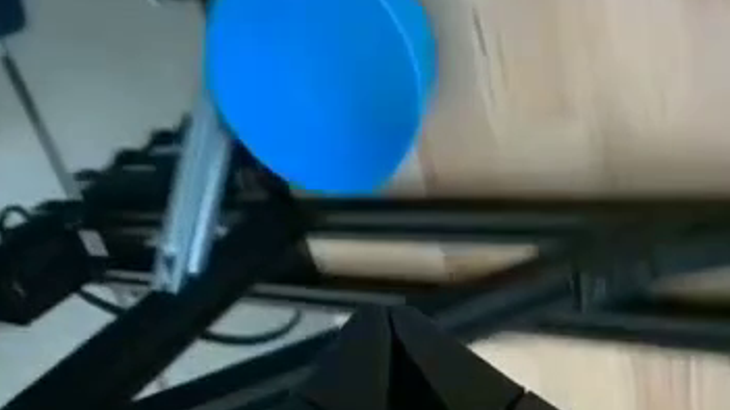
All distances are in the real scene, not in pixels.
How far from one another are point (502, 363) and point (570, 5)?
0.665 ft

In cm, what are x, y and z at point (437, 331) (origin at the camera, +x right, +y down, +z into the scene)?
(1.0, 1.8, 9.5)

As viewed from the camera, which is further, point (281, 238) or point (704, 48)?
point (281, 238)

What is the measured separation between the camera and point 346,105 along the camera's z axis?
1.069 feet

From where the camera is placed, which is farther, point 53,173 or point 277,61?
point 53,173

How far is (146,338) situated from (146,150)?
22.6 centimetres

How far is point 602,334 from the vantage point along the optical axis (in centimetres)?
32.4

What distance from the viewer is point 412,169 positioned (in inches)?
14.52

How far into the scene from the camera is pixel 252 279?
38.8 cm

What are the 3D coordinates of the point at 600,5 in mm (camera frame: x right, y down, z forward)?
(95, -81, 283)

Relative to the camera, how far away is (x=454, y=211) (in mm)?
356

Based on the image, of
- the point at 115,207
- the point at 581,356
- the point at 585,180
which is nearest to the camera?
the point at 585,180

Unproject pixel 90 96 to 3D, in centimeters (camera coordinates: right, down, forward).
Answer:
(-72.7, -28.5, 177.3)

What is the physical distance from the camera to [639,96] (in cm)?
29.2

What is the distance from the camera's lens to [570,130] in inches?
12.36

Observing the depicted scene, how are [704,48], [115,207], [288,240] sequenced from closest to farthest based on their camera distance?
[704,48] → [288,240] → [115,207]

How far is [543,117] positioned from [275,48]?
0.13m

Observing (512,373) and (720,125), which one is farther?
(512,373)

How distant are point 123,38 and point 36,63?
0.40 metres

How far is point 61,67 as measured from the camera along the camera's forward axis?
1.77m

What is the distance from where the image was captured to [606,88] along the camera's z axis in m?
0.30

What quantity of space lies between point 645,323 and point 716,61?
116mm

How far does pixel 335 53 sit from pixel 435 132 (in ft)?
0.22
